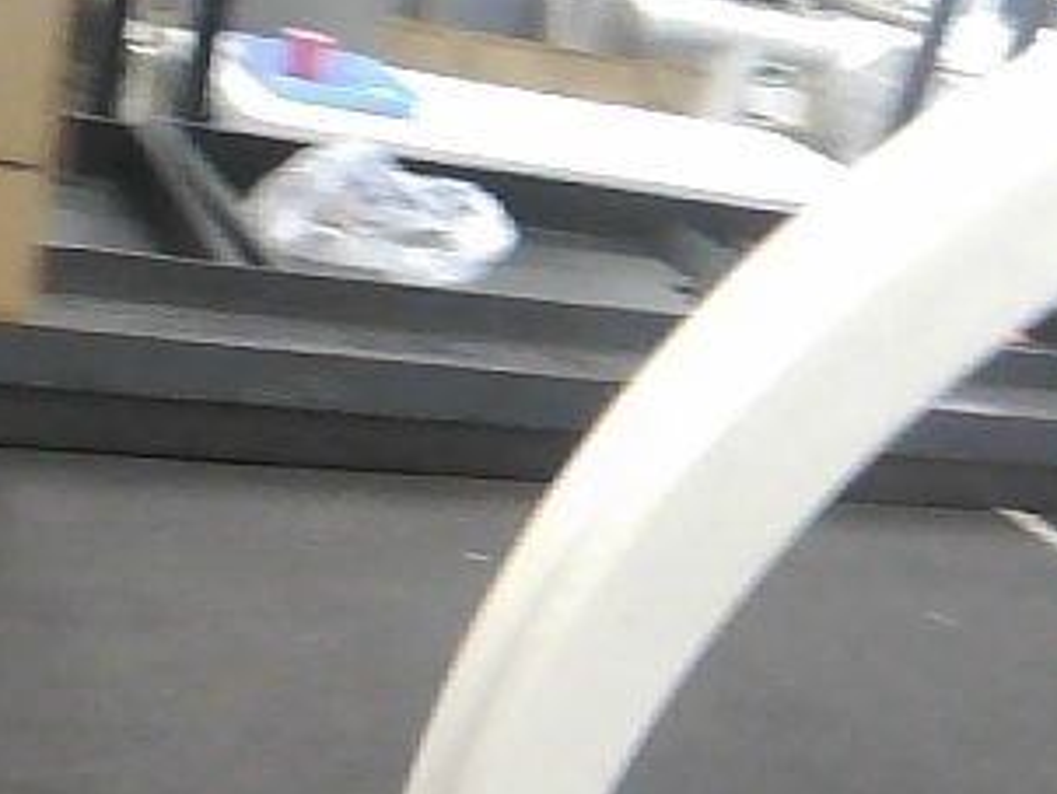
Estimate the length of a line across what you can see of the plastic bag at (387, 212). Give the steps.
Physical size ≈ 28.0 cm
Edges: (252, 189), (515, 234)
Apparent size = sqrt((515 - 252)^2 + (234 - 189)^2) = 267 px
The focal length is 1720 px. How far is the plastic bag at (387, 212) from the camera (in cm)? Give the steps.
Distance = focal length * physical size / apparent size = 1720 * 28.0 / 267 = 180.4 cm
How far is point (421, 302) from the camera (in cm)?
133.8
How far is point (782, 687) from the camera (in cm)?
94.2
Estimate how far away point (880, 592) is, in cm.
109.0
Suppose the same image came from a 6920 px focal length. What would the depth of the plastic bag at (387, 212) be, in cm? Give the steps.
Distance = focal length * physical size / apparent size = 6920 * 28.0 / 267 = 725.7 cm
